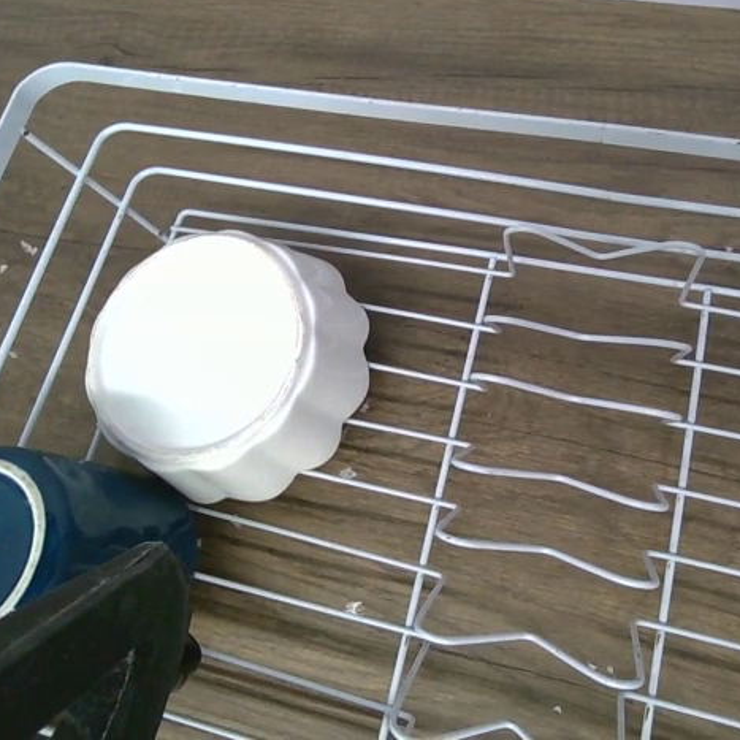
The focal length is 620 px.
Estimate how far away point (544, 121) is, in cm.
23.9
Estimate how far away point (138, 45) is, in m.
0.430
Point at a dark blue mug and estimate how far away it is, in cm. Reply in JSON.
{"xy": [43, 517], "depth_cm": 22.5}
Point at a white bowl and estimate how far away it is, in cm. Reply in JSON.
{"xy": [230, 368], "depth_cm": 28.0}
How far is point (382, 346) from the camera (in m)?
0.344
